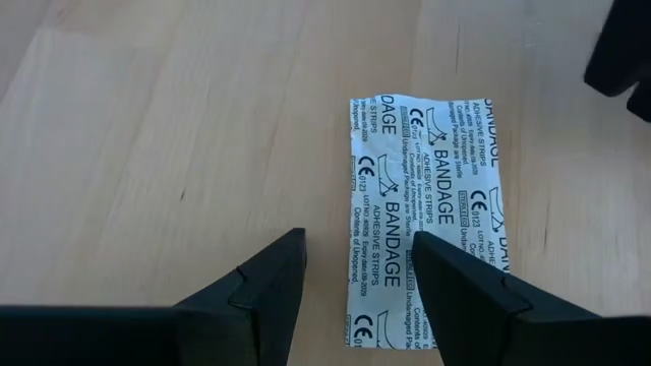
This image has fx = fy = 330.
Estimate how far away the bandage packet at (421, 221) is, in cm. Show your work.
Actual size ≈ 4.8 cm
Endpoints: (350, 220), (504, 223)
Size in the image = √((504 − 350)² + (223 − 220)²) = 154 px
Distance = focal length × actual size ÷ size in the image = 330 × 4.8 ÷ 154 = 10.3 cm
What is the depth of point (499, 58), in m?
0.116
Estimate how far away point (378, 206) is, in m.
0.100
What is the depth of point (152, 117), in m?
0.099
